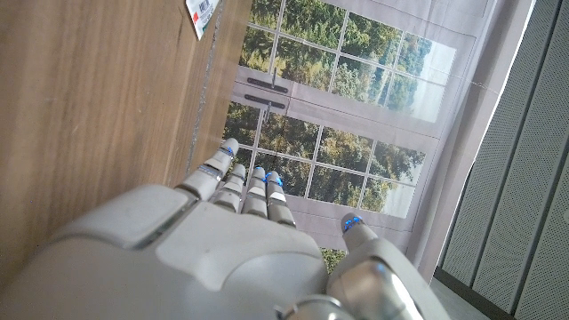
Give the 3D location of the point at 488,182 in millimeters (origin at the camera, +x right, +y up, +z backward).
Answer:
(1219, -88, -1211)

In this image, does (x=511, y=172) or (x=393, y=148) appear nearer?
(x=393, y=148)

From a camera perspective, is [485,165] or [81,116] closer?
[81,116]

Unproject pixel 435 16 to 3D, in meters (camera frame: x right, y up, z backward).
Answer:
(0.476, 0.449, -0.644)

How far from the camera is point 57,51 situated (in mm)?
106

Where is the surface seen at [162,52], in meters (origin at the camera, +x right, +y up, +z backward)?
(-0.125, 0.106, -0.198)

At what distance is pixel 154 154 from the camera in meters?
0.231

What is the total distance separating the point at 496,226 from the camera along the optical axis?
1131 mm

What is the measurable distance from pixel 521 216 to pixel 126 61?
5.415ft

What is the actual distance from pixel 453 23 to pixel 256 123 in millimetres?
712

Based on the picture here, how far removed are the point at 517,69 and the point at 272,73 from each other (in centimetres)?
157.7

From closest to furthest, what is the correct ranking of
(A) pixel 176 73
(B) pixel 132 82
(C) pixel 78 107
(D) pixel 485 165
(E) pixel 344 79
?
1. (C) pixel 78 107
2. (B) pixel 132 82
3. (A) pixel 176 73
4. (E) pixel 344 79
5. (D) pixel 485 165

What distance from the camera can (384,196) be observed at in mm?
711

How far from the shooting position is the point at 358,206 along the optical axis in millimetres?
703

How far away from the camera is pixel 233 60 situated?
51.1 cm

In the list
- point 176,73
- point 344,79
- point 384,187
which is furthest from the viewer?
point 384,187

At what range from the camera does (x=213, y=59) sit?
358 millimetres

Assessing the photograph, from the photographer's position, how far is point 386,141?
2.241 ft

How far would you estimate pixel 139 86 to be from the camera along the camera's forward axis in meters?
0.177

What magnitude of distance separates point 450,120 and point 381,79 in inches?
11.40

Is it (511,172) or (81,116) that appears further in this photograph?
(511,172)

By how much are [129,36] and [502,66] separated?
1011 mm

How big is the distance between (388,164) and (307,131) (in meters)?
0.311
